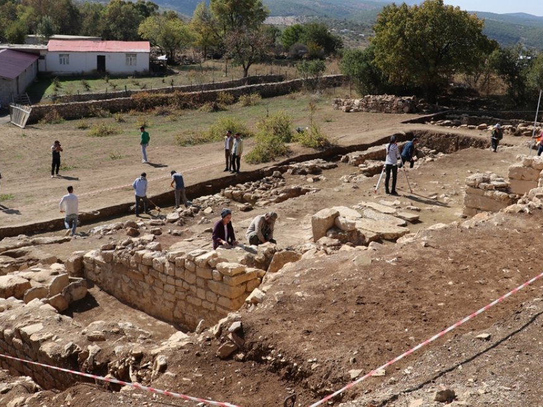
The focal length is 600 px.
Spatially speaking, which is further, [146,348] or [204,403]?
[146,348]

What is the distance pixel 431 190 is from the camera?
1591 cm

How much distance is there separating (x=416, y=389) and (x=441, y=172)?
13.6m

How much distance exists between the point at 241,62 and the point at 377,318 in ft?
130

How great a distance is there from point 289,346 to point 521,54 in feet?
98.5

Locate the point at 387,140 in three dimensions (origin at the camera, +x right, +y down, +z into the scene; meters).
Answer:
(4.70, -2.57, 23.98)

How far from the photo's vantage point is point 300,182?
19.6 metres

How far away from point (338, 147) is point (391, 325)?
16779 millimetres

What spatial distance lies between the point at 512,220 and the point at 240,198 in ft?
31.2

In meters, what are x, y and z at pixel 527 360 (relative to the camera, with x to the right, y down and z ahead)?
(2.33, 1.43, 5.32)

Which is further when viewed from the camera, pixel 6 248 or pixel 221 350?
pixel 6 248

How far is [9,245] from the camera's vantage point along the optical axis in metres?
14.3

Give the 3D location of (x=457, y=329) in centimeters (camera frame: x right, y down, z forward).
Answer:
(200, 135, 631)

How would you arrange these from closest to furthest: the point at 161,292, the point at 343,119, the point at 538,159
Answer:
the point at 161,292
the point at 538,159
the point at 343,119

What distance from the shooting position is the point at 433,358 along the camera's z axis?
5655 mm

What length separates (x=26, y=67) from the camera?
39.8m

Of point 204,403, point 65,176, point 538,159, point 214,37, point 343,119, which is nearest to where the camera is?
point 204,403

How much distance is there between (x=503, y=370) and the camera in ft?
17.0

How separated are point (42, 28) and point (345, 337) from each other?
6107cm

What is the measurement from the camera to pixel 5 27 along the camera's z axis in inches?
2486

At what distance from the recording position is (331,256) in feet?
29.3

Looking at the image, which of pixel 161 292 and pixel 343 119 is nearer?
pixel 161 292

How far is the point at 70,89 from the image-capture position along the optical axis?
39.4m
